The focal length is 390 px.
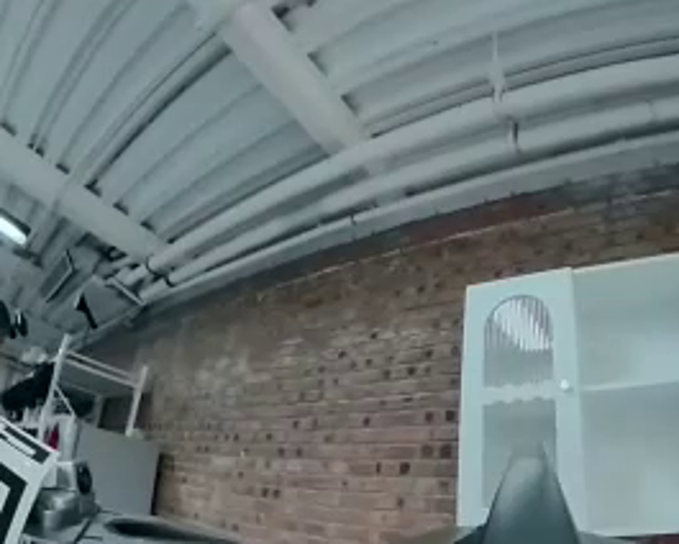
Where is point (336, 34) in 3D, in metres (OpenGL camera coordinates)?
(-0.075, 0.974, -1.612)

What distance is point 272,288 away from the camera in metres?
2.44

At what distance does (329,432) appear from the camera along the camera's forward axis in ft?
5.24

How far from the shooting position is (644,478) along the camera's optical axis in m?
0.67

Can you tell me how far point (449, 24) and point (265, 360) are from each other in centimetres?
177.9

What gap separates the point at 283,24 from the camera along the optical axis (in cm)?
164.8

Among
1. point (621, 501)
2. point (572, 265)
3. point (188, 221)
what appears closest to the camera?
point (621, 501)

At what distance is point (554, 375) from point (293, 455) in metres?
1.29

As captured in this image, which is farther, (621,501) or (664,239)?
(664,239)

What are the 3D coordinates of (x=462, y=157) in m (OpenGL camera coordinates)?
(0.439, 0.450, -1.447)

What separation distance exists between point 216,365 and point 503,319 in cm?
198.3

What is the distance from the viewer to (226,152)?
7.849ft

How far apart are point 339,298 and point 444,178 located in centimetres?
76.0

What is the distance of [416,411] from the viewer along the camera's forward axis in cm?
135.2

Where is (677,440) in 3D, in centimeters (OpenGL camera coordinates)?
(81.9, -42.0, -65.2)

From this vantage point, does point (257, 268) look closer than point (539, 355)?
No

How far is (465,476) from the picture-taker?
2.618 ft

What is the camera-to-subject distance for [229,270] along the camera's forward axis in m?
2.56

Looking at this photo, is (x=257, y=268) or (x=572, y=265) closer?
(x=572, y=265)

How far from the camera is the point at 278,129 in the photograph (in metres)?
2.16

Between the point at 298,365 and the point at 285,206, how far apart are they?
799mm

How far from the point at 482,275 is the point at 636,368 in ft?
2.38

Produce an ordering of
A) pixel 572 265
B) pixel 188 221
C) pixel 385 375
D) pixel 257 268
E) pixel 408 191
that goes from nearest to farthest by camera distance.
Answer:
pixel 572 265 < pixel 385 375 < pixel 408 191 < pixel 257 268 < pixel 188 221
